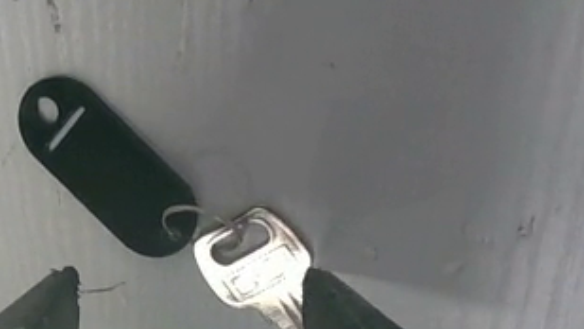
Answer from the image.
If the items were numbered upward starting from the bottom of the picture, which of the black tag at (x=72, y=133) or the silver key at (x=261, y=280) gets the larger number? the black tag
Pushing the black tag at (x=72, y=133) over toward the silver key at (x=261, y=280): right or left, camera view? right
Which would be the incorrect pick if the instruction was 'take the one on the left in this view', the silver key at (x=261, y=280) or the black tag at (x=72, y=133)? the silver key
